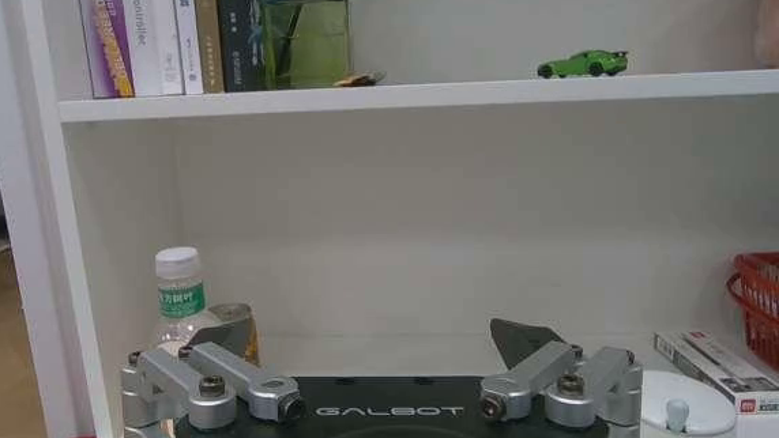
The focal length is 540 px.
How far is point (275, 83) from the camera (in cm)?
56.7
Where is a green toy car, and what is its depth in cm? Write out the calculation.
Location: (583, 63)
Edge pixels: (538, 66), (627, 61)
Apparent span = sqrt((627 - 538)**2 + (66 - 61)**2) = 89 px
Actual span ~ 8.1 cm
Distance = focal length * actual span / apparent span = 540 * 8.1 / 89 = 49.1 cm
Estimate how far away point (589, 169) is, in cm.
68.3
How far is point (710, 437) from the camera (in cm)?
38.5
